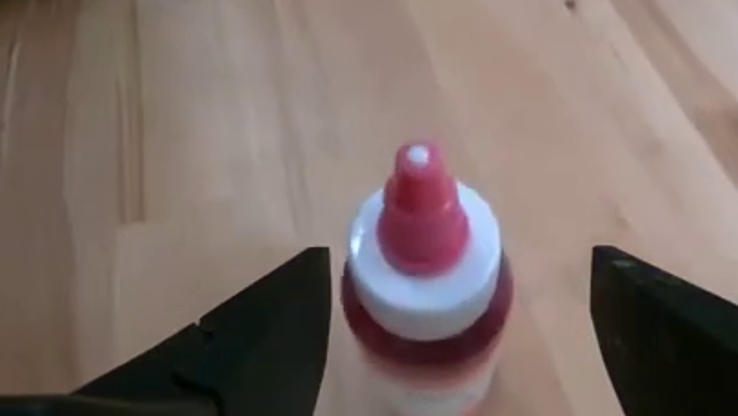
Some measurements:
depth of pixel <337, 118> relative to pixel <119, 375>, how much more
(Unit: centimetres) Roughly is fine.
The distance from the camera to pixel <337, 118> minus the distance to pixel <119, 375> comes out to 17 cm.
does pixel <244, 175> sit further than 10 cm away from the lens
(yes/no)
yes
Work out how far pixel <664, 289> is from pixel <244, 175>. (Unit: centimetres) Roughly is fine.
Straight-line distance, pixel <664, 289> to pixel <244, 175>: 17 cm.
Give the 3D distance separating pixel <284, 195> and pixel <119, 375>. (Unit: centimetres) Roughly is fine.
Measured point to point, pixel <284, 195> and pixel <119, 375> are 16 cm apart.
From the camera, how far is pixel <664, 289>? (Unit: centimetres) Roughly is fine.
The range from the camera to pixel <664, 289> is 8 cm.
